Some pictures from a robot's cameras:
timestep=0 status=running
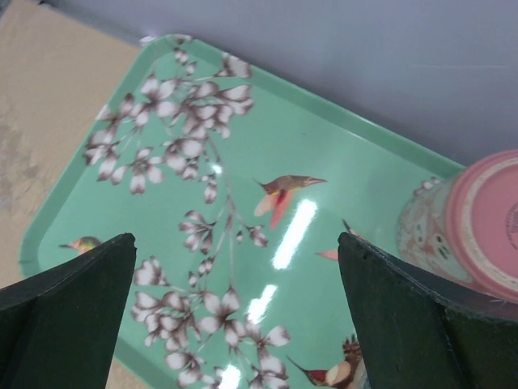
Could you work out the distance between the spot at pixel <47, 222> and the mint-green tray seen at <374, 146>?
34.1 centimetres

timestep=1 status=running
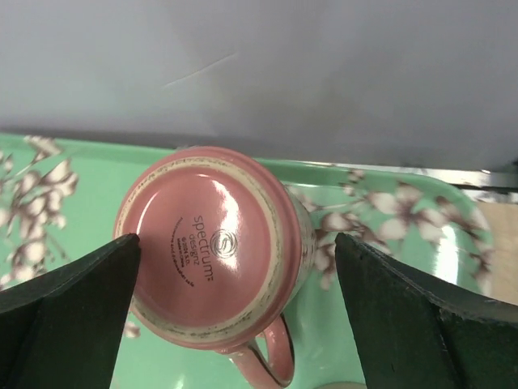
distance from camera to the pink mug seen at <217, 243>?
13.5 centimetres

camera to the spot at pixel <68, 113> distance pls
25.5 centimetres

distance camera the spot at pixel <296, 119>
22.0 centimetres

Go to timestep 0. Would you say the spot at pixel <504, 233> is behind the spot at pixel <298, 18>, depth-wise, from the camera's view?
no

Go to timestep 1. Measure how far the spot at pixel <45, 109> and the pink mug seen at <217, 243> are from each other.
20.1 centimetres

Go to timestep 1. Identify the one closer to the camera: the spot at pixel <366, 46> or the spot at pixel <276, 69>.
the spot at pixel <366, 46>

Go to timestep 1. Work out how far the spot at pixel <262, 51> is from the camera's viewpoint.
15.7 centimetres

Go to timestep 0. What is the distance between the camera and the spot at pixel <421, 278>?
9.8 centimetres

